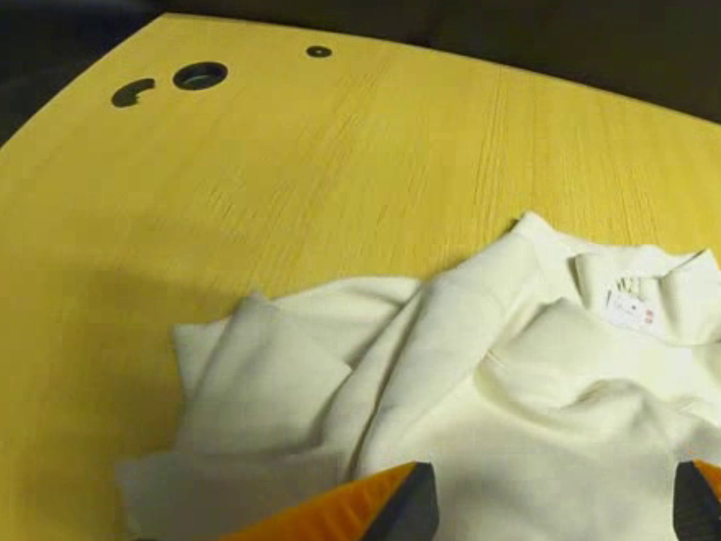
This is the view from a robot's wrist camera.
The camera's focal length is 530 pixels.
Pixel 420,82 is how far from the camera?
A. 48.1 cm
B. 83.6 cm
=> A.
What distance is pixel 326,135 from the camera at?
A. 42.5 cm
B. 84.3 cm
=> A.
how far away is pixel 615,171 from the camera in this shot
A. 28.3 cm
B. 82.1 cm
C. 57.6 cm
D. 40.4 cm
=> D.
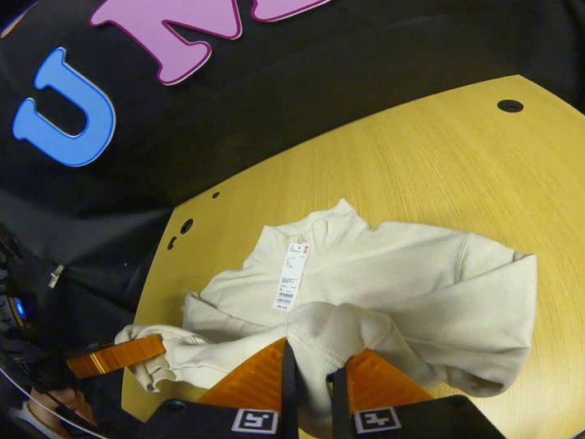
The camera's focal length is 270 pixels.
Pixel 248,171 is how far from the camera?
A. 41.2 cm
B. 117.1 cm
C. 69.4 cm
D. 24.4 cm
=> C.
What distance is pixel 441,393 from the camera at?
A. 17.5 cm
B. 10.9 cm
C. 28.3 cm
=> A.
how far away is pixel 266,200 from the camera in this shot
A. 38.7 cm
B. 55.7 cm
=> B.
